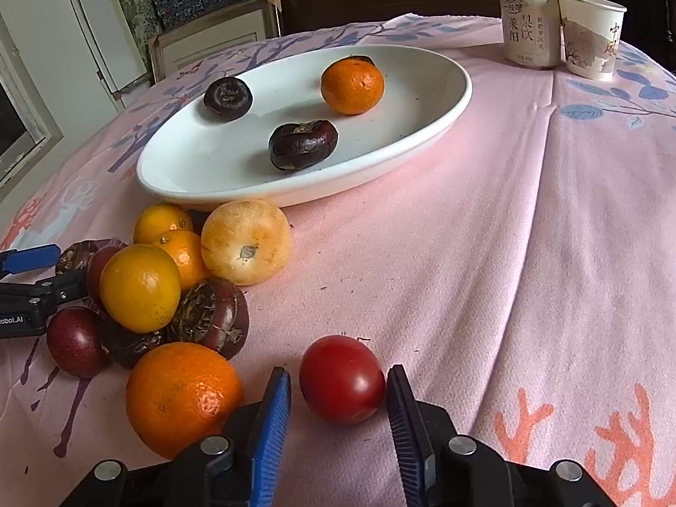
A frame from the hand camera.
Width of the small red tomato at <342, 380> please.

2.7 centimeters.

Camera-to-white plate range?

27.0 centimeters.

